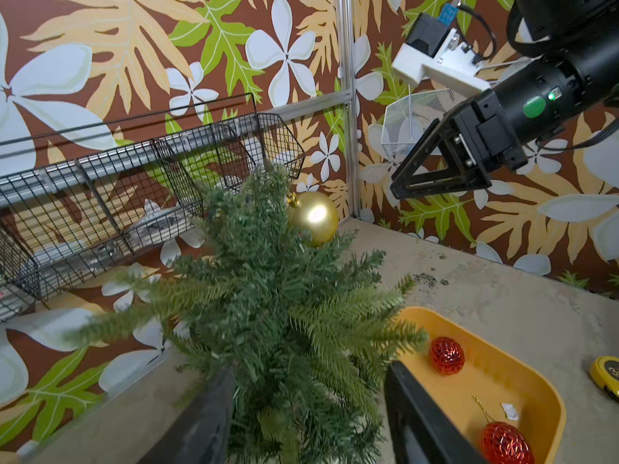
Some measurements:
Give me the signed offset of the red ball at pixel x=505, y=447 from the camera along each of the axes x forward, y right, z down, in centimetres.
[32.6, 24.4, 25.7]
